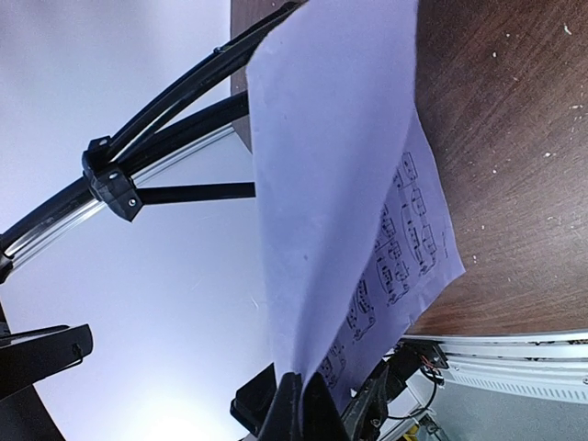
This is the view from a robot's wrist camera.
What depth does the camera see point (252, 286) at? Looks like 797 mm.
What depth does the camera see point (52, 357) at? Looks like 224 mm.
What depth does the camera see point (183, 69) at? Looks like 597 mm.
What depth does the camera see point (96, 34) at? Looks like 387 mm.
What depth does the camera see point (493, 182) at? Looks like 257 mm.
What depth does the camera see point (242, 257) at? Looks like 815 mm.
